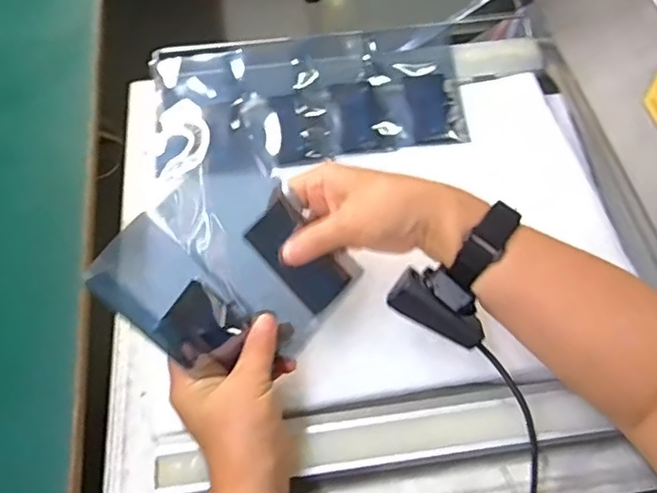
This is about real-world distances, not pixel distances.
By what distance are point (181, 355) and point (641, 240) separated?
423 mm

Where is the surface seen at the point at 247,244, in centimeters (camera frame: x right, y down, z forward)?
(-5.9, -0.1, 43.2)

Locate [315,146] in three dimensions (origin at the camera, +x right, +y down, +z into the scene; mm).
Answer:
(-13, -97, 583)

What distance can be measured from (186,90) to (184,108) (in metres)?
0.026

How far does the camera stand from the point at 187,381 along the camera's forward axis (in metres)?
0.391

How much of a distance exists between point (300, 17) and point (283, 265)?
1007mm

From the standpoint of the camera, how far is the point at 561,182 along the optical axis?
556 millimetres

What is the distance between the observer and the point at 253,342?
0.409 metres

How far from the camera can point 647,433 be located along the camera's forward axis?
15.41 inches

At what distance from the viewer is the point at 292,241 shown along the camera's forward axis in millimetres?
431

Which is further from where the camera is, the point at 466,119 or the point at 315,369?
the point at 466,119

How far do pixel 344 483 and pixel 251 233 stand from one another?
0.646ft

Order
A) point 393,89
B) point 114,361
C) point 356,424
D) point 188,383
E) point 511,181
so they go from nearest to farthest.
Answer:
point 188,383, point 356,424, point 114,361, point 511,181, point 393,89

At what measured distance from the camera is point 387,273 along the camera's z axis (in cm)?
48.8

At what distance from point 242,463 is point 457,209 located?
0.217 m

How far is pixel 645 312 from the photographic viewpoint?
0.384 metres

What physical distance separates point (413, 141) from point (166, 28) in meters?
1.508

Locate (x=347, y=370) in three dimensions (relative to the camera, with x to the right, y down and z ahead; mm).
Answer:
(15, 97, 471)

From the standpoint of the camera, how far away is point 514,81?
2.039 feet

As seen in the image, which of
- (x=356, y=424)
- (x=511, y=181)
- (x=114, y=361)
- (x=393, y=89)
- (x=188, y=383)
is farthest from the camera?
(x=393, y=89)

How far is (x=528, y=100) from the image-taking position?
1.984ft

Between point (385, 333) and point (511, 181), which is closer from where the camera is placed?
point (385, 333)

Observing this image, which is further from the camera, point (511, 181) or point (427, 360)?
point (511, 181)
